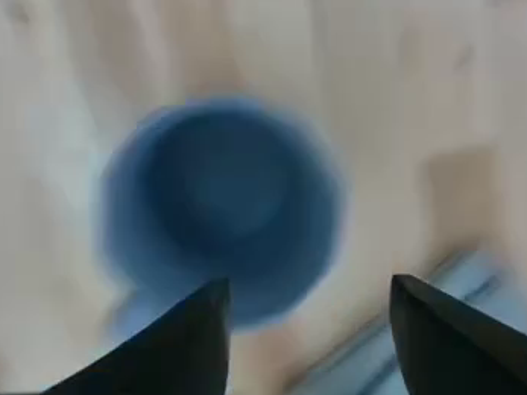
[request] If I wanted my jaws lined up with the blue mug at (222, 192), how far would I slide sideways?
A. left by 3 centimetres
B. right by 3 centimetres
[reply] A
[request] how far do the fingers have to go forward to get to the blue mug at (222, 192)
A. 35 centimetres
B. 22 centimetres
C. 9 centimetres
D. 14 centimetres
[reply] D
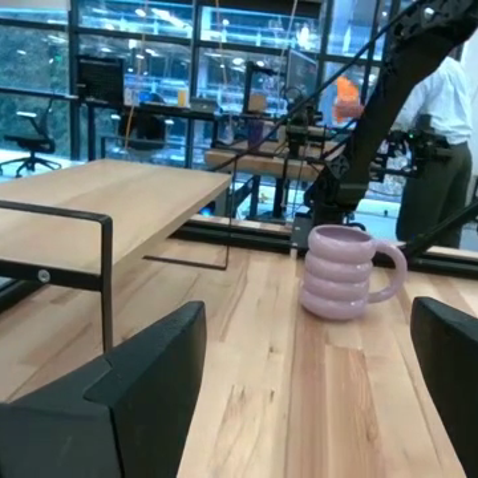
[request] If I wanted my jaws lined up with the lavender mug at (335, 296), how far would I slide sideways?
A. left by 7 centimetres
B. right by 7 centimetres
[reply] B
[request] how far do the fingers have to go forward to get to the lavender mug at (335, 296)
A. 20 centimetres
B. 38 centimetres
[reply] B
